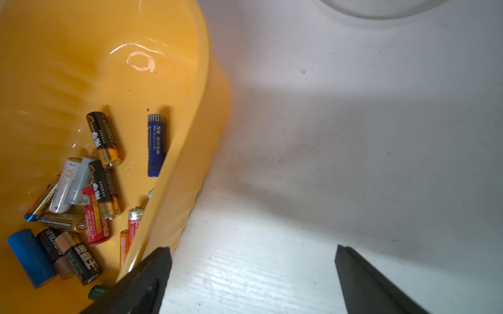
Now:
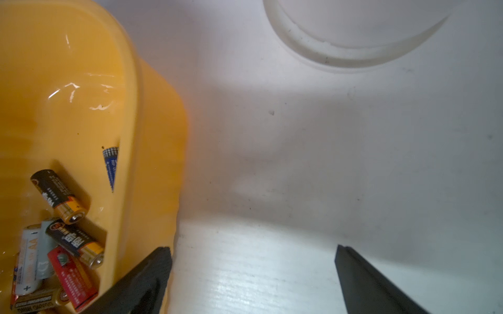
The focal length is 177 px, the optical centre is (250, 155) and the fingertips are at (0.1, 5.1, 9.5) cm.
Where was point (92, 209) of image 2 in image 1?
[125, 161]
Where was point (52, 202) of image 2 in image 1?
[99, 143]
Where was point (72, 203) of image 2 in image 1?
[113, 151]
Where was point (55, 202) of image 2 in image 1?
[101, 144]
